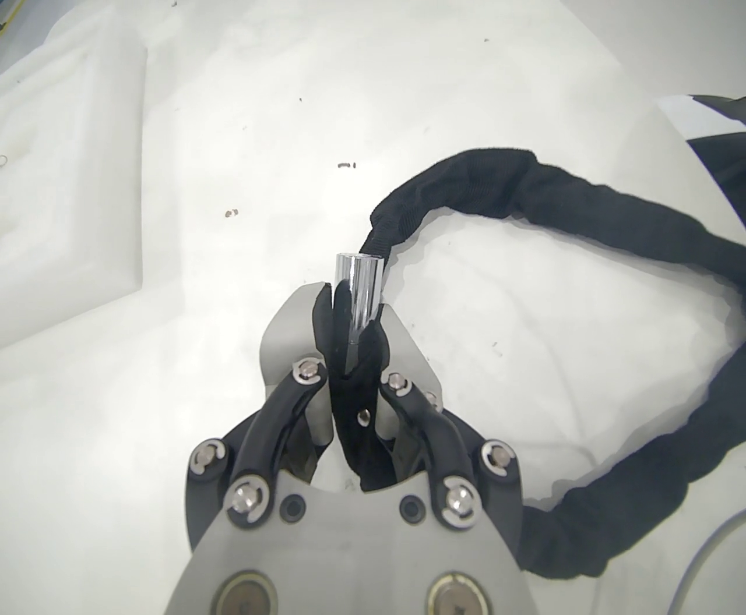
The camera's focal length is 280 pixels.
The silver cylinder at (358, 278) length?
4.6 centimeters.
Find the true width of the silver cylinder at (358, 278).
1.7 centimeters.
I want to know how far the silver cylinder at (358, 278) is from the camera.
11.1 centimeters.
